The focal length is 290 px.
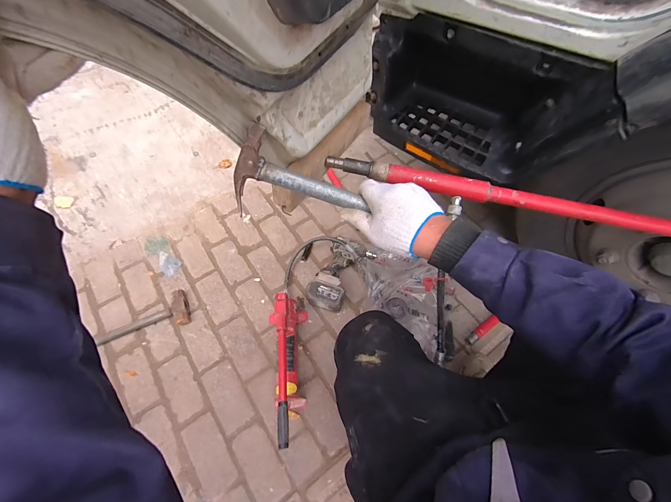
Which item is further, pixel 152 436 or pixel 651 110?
pixel 152 436

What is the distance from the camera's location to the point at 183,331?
933 millimetres

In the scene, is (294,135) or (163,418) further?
(163,418)

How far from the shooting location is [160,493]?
212mm

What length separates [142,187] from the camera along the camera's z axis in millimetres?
1192

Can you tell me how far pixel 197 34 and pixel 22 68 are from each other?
0.129 metres

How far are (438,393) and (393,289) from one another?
0.504 m

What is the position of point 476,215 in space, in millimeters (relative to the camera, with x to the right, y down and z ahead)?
(569, -144, 1169)

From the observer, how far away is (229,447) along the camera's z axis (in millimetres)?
776

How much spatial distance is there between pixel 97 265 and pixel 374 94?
1.123 metres

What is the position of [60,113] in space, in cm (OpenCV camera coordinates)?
(-119.3, -59.6, 126.1)

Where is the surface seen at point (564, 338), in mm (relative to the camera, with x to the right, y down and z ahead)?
(244, 93, 310)

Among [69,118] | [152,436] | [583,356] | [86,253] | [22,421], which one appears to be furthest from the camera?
[69,118]

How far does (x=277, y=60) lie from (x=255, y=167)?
0.432ft

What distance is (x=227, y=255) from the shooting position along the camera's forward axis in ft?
3.523

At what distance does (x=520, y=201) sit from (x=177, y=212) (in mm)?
1162

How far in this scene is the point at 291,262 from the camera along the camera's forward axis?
1.032 m

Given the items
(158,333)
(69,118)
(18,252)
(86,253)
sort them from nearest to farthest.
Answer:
(18,252), (158,333), (86,253), (69,118)

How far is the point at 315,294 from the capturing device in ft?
3.016

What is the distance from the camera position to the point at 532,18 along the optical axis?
1.624 ft

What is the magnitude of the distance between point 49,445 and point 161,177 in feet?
4.060

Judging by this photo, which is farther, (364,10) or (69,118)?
(69,118)

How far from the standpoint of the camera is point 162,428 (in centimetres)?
80.0
